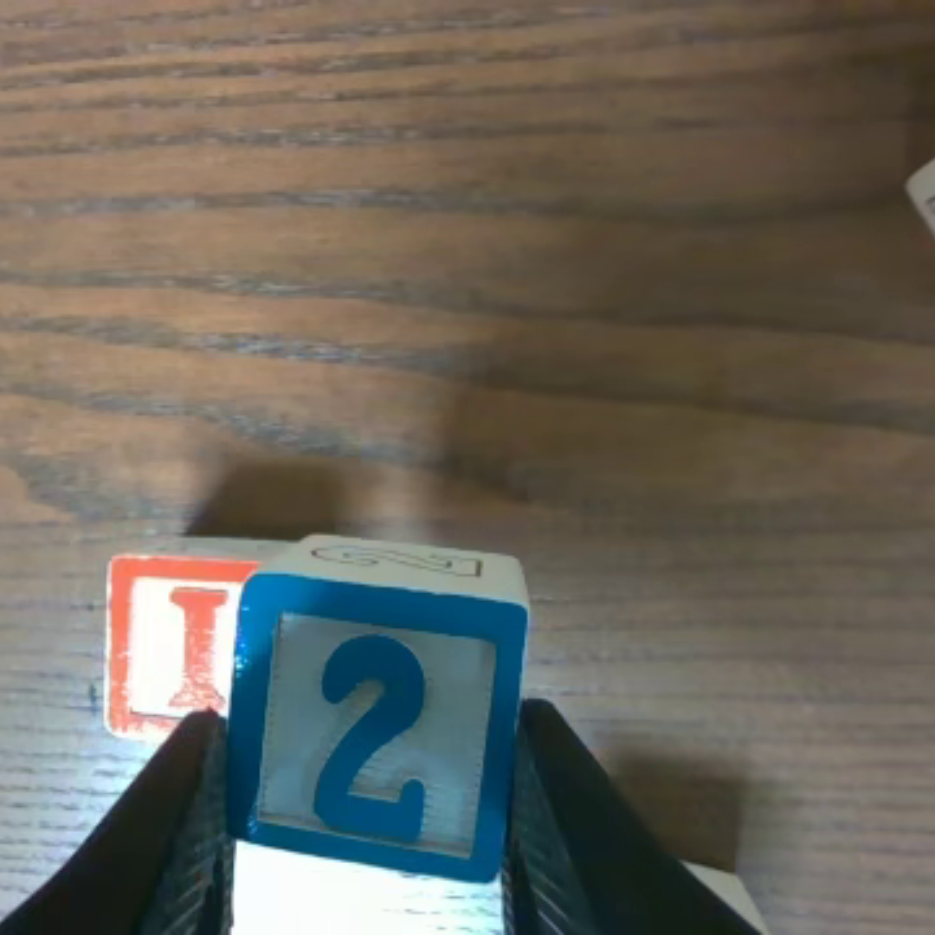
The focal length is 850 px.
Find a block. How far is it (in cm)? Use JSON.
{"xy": [380, 637], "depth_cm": 8.2}
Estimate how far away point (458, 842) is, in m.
0.081
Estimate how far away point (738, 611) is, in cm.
14.6
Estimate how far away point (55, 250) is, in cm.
16.9
